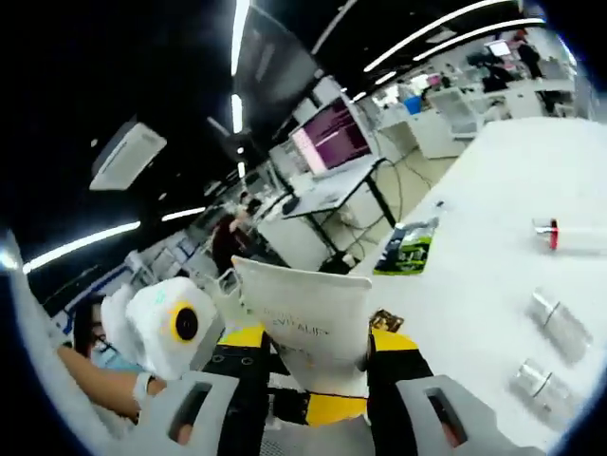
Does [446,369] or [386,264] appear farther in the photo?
[386,264]

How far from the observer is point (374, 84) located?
13.327 feet

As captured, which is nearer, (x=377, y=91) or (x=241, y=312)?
(x=241, y=312)

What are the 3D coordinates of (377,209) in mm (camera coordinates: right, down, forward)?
(645, -306, 2055)

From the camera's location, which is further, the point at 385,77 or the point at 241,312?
the point at 385,77

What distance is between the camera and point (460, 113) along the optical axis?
115.9 centimetres

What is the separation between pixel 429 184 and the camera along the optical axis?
200.7 centimetres

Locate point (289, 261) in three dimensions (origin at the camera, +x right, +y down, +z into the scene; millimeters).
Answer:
(-241, 213, 1818)

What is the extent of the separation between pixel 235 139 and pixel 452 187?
140.7cm

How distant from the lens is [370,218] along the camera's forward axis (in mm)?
2028

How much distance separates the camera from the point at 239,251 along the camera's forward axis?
2208 mm

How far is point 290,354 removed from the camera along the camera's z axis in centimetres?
8.6

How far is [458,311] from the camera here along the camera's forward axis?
0.207 metres

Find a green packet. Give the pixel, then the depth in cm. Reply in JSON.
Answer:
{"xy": [410, 249], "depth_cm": 36.8}

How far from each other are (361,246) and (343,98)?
5.013 feet

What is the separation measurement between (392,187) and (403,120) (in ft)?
3.546

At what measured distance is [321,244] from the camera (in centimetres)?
189.9

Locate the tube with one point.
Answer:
(560, 325)

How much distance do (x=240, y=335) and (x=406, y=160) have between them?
373.5cm
